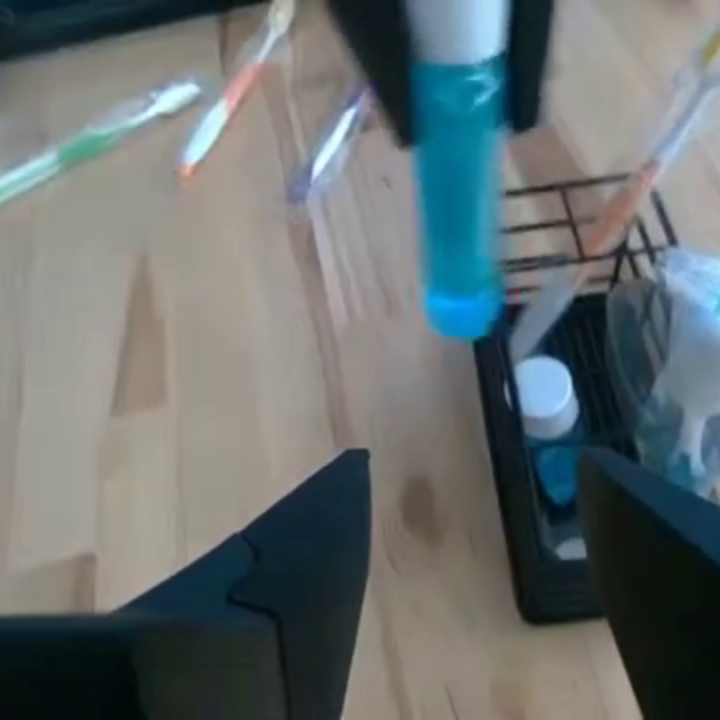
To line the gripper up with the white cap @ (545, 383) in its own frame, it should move 3.0 centimetres to the right and 2.9 centimetres down.
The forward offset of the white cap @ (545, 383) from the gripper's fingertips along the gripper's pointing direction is 10.5 centimetres.
